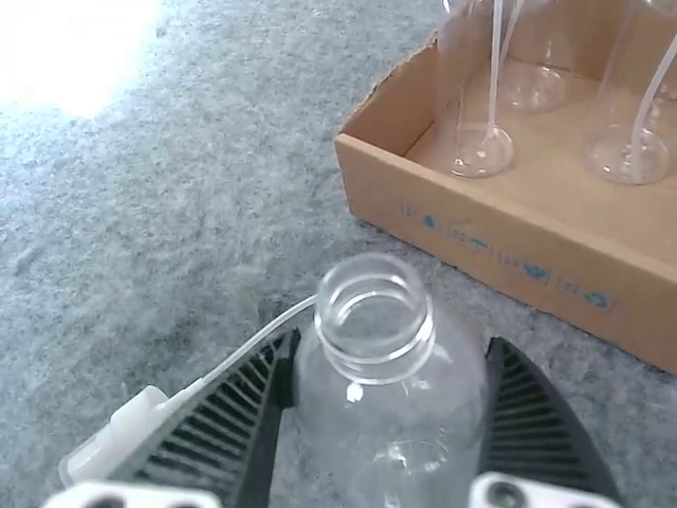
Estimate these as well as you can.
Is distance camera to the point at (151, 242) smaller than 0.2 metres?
No
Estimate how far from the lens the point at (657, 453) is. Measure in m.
It's 0.170 metres away.
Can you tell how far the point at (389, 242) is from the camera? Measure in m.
Around 0.234 metres.
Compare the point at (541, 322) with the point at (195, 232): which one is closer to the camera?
I'd say the point at (541, 322).
